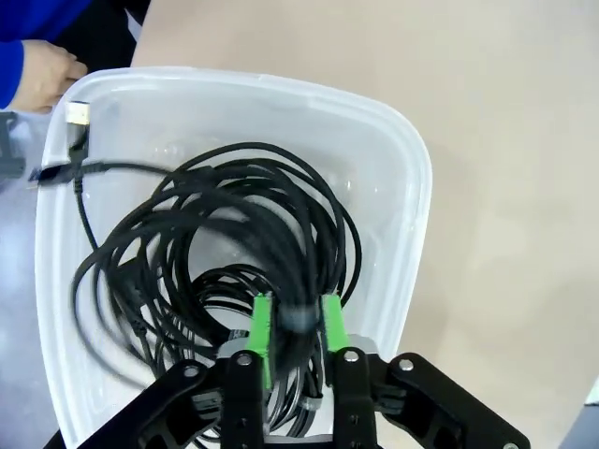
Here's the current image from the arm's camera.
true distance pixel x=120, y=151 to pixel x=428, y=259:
26 cm.
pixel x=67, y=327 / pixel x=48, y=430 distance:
229 cm.
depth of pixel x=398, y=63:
25 cm.
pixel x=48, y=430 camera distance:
148 cm.
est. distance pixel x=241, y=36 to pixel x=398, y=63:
13 cm.
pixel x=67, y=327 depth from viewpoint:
19 cm.
